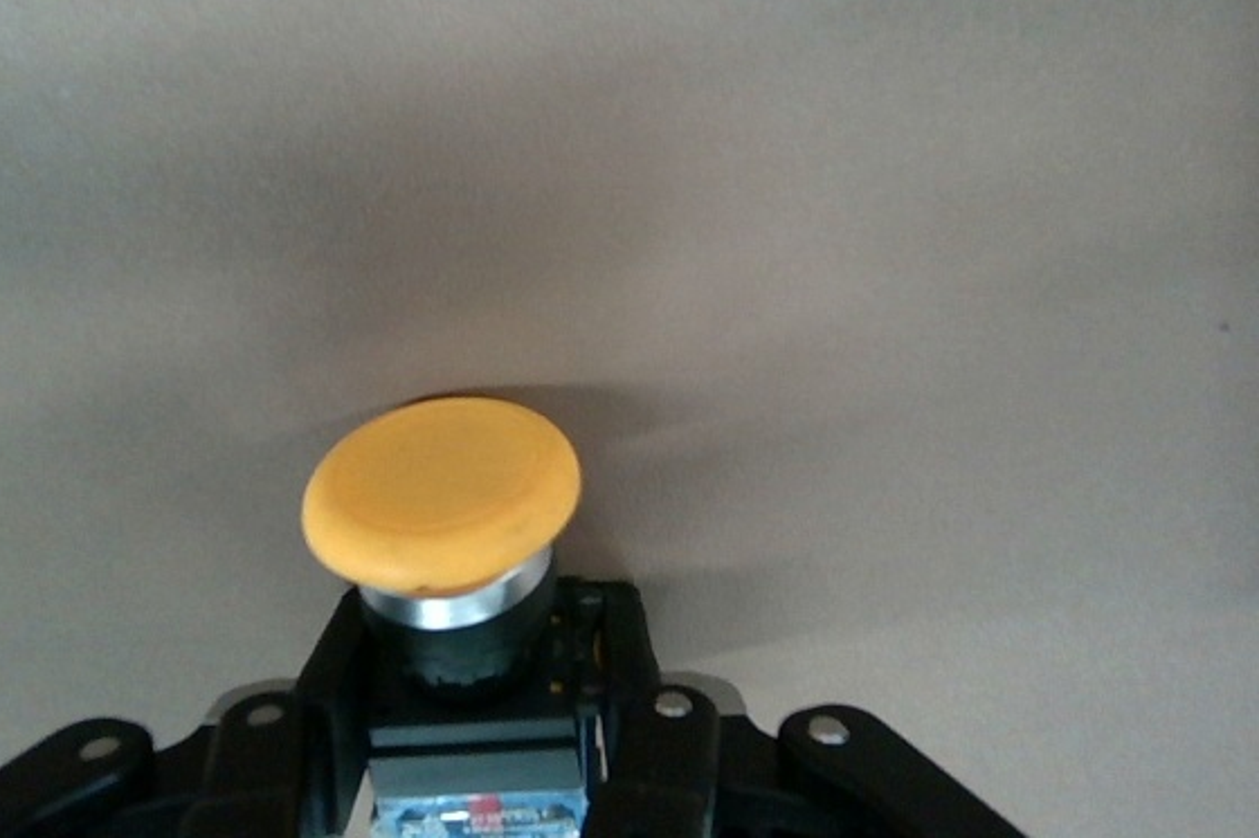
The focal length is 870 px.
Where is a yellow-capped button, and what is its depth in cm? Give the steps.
Pixel: (453, 488)
Edges: (318, 557), (563, 435)
Span in pixels = sqrt((563 - 318)^2 + (557 - 435)^2) = 274 px
Actual span ≈ 3.7 cm
Distance = focal length * actual span / span in pixels = 870 * 3.7 / 274 = 11.7 cm
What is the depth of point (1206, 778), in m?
0.17
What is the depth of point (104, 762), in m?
0.10
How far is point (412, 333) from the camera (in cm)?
13.3
